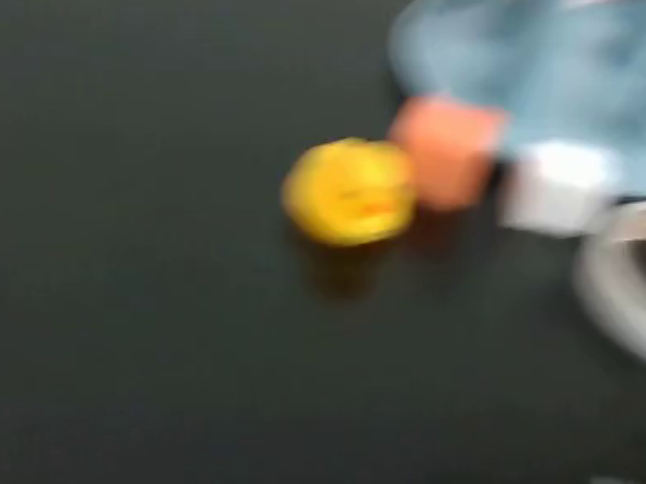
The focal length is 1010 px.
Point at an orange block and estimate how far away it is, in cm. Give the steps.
Pixel: (448, 137)
Opposite edges: (427, 206), (453, 101)
Apparent size = √((453 - 427)² + (206 - 101)²) = 108 px
True size ≈ 5.2 cm
Depth = focal length × true size / apparent size = 1010 × 5.2 / 108 = 48.6 cm
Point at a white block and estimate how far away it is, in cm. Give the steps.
Pixel: (561, 184)
Opposite edges: (554, 235), (570, 142)
Apparent size = √((570 - 554)² + (235 - 142)²) = 94 px
True size ≈ 4.4 cm
Depth = focal length × true size / apparent size = 1010 × 4.4 / 94 = 47.3 cm
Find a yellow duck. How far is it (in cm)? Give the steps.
Pixel: (348, 191)
Opposite edges: (338, 142), (358, 244)
Apparent size = √((358 - 338)² + (244 - 142)²) = 104 px
True size ≈ 4.7 cm
Depth = focal length × true size / apparent size = 1010 × 4.7 / 104 = 45.6 cm
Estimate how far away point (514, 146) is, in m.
0.517
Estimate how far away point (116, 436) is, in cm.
35.8
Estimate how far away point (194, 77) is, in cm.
51.2
